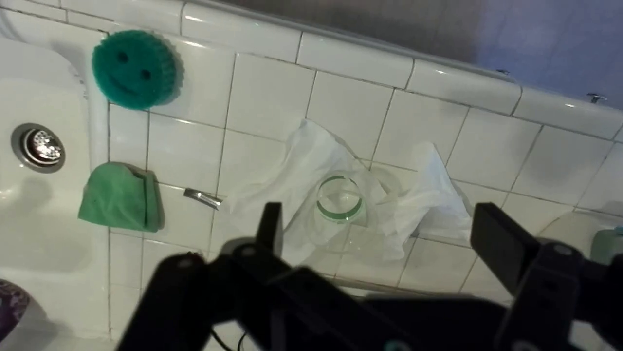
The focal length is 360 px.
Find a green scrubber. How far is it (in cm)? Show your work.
Position in the image: (133, 64)
Edge pixels: (134, 30), (134, 109)
Apparent size = 109 - 30 = 79 px
True size ≈ 10.0 cm
Distance from the camera = focal length * true size / apparent size = 360 * 10.0 / 79 = 45.6 cm
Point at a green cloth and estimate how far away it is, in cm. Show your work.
Position in the image: (119, 205)
Edge pixels: (84, 188), (159, 204)
Apparent size = sqrt((159 - 84)^2 + (204 - 188)^2) = 77 px
True size ≈ 11.9 cm
Distance from the camera = focal length * true size / apparent size = 360 * 11.9 / 77 = 55.6 cm
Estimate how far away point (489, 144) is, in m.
0.524
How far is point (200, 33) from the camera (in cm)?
47.3
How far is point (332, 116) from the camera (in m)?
0.516
